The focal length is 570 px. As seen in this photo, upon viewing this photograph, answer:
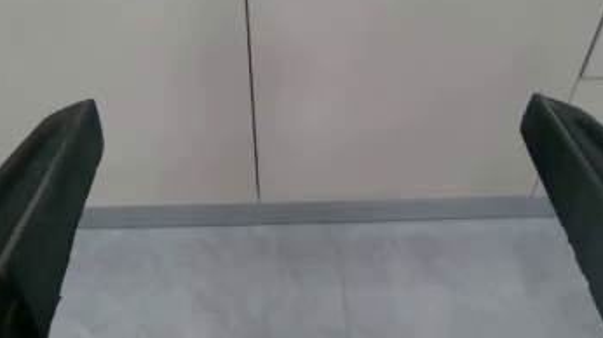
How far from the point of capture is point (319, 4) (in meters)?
0.616

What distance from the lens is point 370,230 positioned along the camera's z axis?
0.962 m

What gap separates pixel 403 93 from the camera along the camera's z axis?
0.720 m

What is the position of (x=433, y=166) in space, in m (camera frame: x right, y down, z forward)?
(0.189, -0.005, 0.827)

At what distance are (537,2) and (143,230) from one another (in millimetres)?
690

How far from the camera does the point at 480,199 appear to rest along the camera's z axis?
3.091 ft

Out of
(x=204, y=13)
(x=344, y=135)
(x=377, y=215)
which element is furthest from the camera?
(x=377, y=215)

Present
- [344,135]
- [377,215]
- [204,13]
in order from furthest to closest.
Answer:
[377,215]
[344,135]
[204,13]

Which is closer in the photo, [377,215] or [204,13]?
[204,13]

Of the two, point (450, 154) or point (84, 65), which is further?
point (450, 154)

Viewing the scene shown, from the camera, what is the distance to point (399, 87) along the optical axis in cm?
71.2

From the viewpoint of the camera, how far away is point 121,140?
746 millimetres

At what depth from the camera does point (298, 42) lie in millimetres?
653

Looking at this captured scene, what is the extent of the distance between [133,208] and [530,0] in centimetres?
65.8

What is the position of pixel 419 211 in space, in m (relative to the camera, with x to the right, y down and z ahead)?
(0.198, 0.071, 0.969)

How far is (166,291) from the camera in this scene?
88.0 cm

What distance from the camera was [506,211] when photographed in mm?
968

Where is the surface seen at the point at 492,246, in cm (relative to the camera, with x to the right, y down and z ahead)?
(31.1, 12.6, 94.0)

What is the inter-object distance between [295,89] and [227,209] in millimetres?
303

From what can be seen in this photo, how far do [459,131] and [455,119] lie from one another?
0.088ft

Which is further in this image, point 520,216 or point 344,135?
point 520,216

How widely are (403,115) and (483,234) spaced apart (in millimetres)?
321

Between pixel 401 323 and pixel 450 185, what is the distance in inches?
8.64
